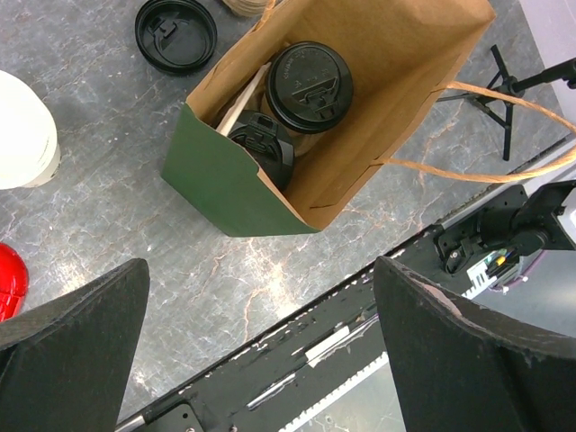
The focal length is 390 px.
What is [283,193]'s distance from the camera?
1.254 feet

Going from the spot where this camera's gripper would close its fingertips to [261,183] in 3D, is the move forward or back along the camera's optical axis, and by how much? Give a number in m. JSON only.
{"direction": "forward", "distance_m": 0.081}

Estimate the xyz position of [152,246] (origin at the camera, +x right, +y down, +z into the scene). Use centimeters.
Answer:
(-15.9, 3.5, 44.7)

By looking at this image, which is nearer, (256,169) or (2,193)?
(256,169)

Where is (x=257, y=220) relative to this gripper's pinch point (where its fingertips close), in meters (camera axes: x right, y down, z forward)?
(-0.013, -0.015, 0.159)

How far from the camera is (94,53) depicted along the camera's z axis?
43.1cm

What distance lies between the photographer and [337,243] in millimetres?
537

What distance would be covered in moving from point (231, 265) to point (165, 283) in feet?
0.272

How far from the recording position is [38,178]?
0.328 metres

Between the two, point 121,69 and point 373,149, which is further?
point 121,69

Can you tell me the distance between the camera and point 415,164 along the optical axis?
1.802 feet

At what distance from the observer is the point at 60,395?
0.081 metres

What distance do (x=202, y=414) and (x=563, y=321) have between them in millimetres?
622

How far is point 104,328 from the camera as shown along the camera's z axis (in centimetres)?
10.4

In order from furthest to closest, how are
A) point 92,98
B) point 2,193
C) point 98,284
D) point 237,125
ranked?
point 92,98 → point 2,193 → point 237,125 → point 98,284

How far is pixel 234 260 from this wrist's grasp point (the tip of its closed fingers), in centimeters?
34.1

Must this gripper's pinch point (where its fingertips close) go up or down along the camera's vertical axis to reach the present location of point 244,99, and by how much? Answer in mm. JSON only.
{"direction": "up", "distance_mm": 128}

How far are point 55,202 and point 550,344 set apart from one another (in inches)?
17.93

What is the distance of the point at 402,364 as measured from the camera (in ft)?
0.391

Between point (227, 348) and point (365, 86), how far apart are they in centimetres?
34.4

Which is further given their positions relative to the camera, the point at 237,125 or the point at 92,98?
the point at 92,98

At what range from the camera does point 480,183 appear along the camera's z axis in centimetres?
63.9

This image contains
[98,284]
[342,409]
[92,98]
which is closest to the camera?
[98,284]

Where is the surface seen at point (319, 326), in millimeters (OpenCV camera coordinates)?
(42, 147, 523)

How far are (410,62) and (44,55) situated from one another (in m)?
0.386

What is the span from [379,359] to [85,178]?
44.9 cm

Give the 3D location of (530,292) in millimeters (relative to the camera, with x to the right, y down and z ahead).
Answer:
(400, 126, 664)
